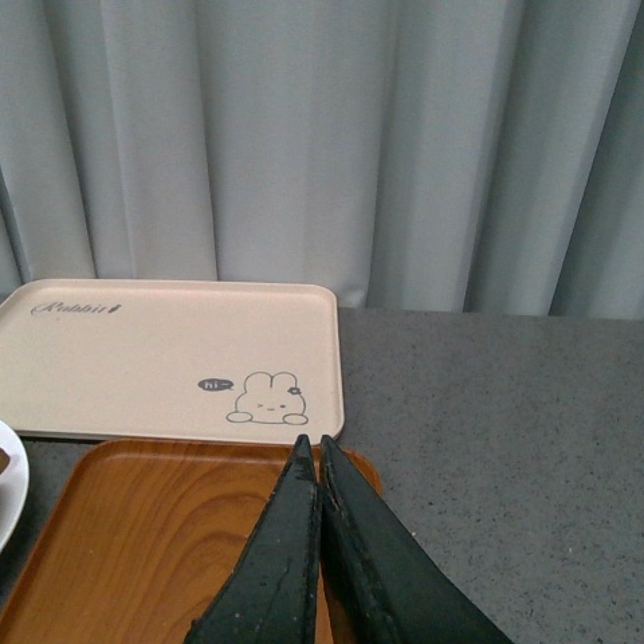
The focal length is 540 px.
forward end effector travel left to the wooden tray @ (149,535)	160mm
left or right from the jaws to the wooden tray @ (149,535)	Left
Fingers up or down in cam image for the wooden tray @ (149,535)	Down
